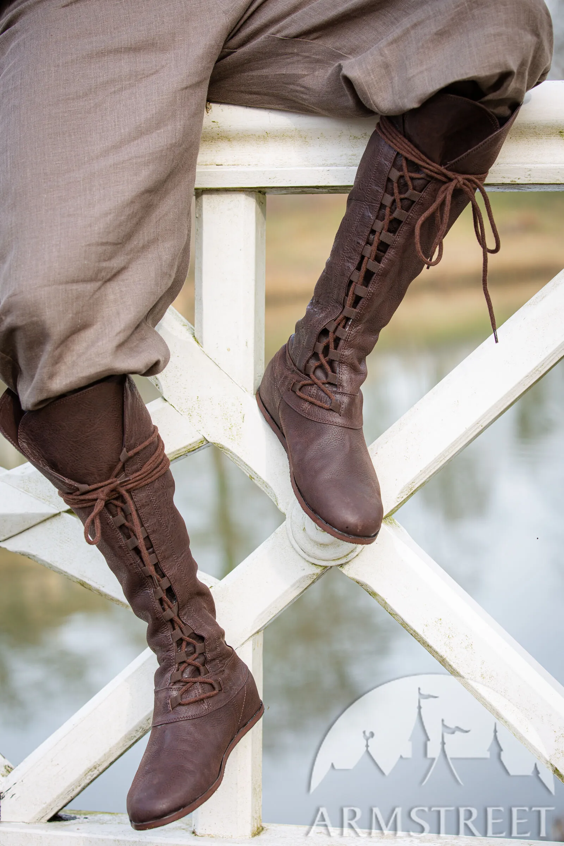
Tip to tip, the brown leather boot @ (368, 299) measures about 0.47 m.
The length of the white painted wood beam @ (240, 364) is about 0.77 m.
